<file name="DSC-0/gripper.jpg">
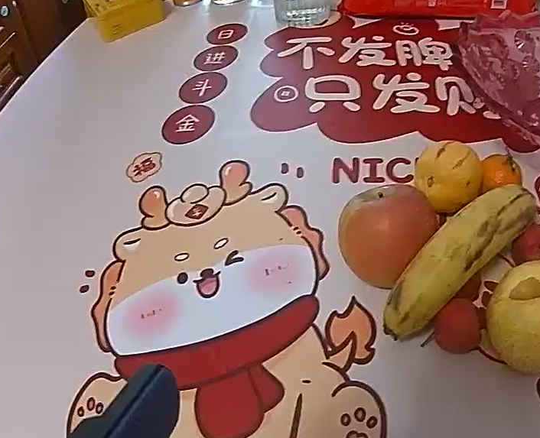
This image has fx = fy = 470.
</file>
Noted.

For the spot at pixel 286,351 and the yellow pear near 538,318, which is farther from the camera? The spot at pixel 286,351
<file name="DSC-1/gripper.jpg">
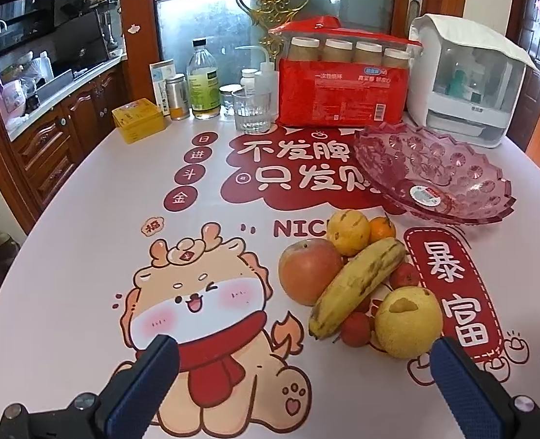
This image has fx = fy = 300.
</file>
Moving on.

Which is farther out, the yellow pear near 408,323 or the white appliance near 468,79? The white appliance
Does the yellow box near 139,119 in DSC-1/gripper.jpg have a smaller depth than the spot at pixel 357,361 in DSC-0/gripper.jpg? No
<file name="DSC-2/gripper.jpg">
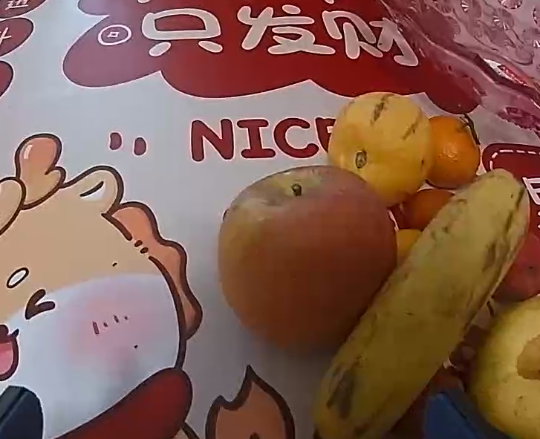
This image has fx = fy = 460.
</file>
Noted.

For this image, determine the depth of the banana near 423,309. 137 mm
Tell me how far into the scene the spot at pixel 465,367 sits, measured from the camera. 169 mm
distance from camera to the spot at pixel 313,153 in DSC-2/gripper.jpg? 248 mm
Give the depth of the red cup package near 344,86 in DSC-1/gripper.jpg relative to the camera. 560 mm
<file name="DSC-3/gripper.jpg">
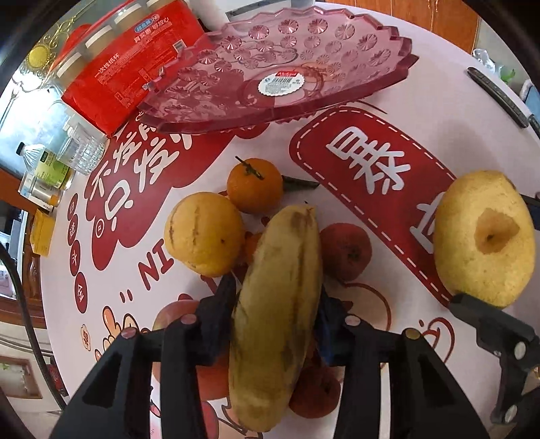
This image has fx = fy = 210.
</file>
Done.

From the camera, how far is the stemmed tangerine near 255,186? 127 mm
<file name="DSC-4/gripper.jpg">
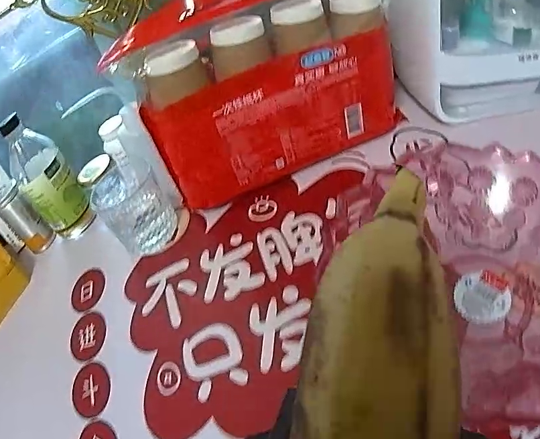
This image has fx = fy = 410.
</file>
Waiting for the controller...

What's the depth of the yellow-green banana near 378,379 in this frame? 60 mm
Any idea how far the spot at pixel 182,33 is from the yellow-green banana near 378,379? 392 mm
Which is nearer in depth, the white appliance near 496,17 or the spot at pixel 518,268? The spot at pixel 518,268
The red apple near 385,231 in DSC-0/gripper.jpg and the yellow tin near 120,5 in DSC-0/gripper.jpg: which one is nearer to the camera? The red apple
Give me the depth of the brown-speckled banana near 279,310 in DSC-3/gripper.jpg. 74 mm
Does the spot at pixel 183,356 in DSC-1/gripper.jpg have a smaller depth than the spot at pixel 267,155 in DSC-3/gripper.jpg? No
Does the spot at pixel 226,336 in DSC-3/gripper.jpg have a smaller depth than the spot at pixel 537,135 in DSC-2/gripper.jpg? Yes
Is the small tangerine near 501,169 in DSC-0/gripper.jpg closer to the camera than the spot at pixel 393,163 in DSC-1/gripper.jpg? Yes
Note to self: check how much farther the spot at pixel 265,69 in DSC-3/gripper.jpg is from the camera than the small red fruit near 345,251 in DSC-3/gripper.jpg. 109 mm
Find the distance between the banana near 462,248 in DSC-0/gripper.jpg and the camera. 261 mm
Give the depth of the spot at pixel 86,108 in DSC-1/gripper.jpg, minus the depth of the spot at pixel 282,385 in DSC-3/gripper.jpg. 1430 mm
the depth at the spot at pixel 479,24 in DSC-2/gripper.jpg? 368 mm
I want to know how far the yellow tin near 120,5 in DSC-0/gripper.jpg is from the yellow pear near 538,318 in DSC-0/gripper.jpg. 670 mm
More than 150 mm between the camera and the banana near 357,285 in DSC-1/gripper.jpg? Yes
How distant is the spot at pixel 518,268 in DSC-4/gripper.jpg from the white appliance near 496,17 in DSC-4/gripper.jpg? 305 mm
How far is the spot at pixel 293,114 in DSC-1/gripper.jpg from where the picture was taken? 606 mm
